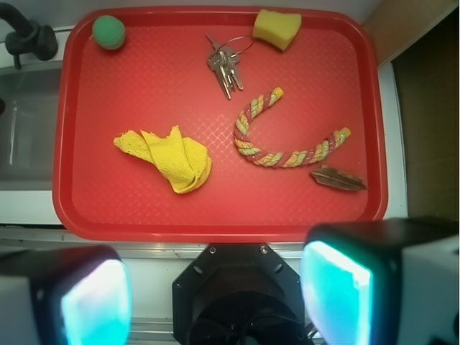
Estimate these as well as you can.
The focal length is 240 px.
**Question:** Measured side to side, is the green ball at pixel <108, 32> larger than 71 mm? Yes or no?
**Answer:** No.

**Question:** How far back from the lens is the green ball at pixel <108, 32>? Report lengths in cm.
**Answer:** 28.7 cm.

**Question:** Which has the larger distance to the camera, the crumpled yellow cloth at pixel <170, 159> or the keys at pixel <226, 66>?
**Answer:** The keys.

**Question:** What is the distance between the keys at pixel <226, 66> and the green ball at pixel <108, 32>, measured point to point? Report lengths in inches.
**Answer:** 6.1 in.

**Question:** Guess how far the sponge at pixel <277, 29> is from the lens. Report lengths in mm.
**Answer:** 287 mm.

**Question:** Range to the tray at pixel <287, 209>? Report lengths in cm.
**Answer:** 29.4 cm.

